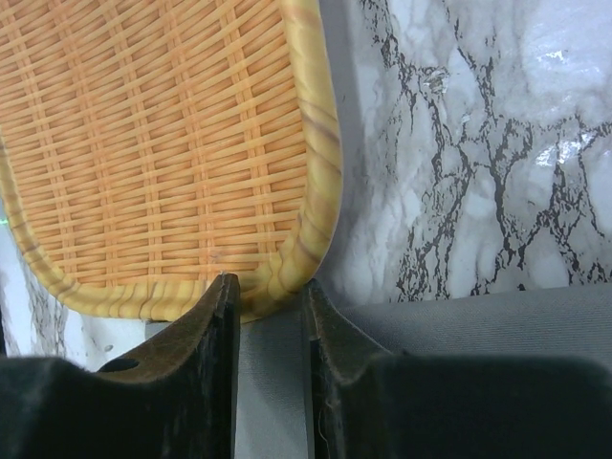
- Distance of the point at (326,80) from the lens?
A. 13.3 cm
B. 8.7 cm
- A
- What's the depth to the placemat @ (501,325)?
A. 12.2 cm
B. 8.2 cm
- A
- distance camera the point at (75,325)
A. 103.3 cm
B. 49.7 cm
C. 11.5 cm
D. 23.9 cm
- D
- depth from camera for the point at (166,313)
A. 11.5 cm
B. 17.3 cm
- B
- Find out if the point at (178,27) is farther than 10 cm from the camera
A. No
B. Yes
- B
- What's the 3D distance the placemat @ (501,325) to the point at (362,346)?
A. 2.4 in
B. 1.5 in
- A
